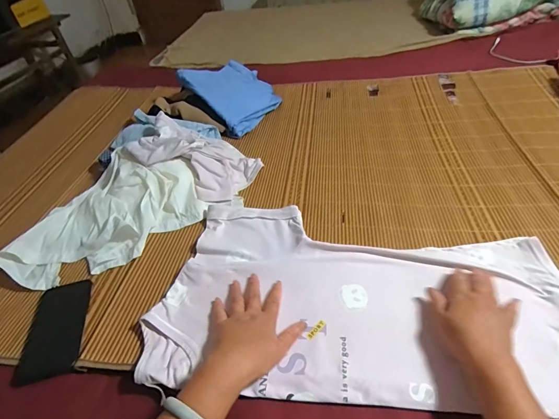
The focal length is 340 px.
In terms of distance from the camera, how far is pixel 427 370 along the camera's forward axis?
425 mm

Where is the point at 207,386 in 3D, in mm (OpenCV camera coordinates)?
(-79, 194, 370)

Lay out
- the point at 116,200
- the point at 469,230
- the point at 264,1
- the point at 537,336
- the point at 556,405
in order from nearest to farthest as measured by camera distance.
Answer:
the point at 556,405
the point at 537,336
the point at 469,230
the point at 116,200
the point at 264,1

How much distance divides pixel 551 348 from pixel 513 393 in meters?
0.153

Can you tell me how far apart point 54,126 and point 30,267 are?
552 millimetres

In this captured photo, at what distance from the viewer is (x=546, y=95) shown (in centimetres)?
91.9

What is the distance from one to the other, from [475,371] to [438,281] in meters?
0.165

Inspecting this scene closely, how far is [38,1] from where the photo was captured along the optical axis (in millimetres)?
1855

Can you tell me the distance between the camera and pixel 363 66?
1280 mm

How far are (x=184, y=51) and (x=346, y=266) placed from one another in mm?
1404

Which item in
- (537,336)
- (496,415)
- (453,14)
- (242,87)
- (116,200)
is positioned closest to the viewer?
(496,415)

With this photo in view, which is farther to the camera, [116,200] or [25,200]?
[25,200]

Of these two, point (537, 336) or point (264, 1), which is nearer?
point (537, 336)

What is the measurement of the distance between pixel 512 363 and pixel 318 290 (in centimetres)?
25.8

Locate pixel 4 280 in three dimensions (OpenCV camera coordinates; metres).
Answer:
(-0.472, 0.122, 0.578)

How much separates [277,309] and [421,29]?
148.3 centimetres

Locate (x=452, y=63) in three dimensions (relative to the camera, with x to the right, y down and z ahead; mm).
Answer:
(612, -516, 1190)

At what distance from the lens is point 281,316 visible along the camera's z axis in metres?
0.498

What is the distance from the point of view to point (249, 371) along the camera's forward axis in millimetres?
398

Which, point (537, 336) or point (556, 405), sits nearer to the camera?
point (556, 405)

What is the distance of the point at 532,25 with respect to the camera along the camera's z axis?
127.2 centimetres

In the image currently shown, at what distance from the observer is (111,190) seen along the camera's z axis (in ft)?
2.298

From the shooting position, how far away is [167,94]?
1182 mm
